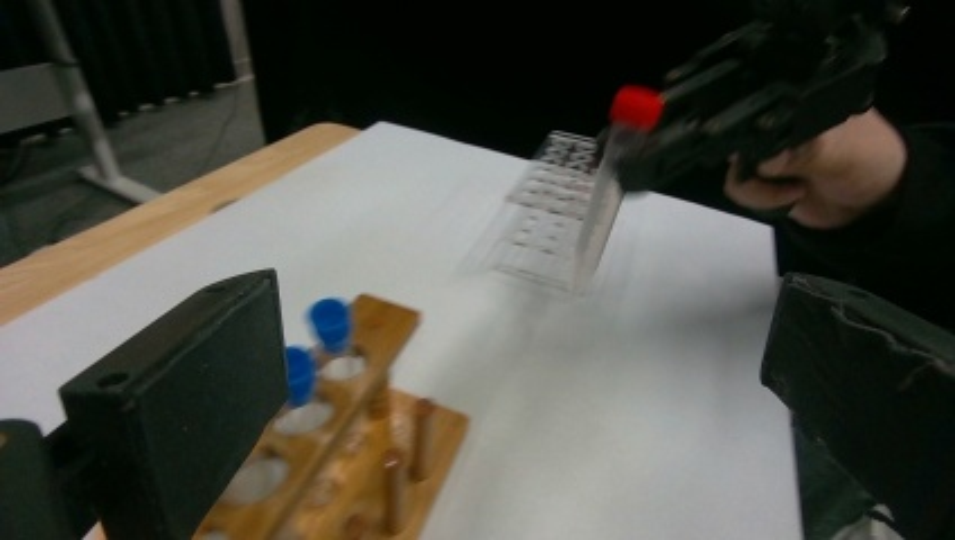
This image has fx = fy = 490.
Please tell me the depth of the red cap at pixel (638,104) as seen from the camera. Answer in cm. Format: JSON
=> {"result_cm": 22.0}
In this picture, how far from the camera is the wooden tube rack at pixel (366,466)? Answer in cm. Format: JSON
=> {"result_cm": 25.5}
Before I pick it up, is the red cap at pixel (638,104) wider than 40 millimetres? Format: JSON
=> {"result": false}
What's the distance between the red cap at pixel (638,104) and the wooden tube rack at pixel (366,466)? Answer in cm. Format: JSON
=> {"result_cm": 22.3}
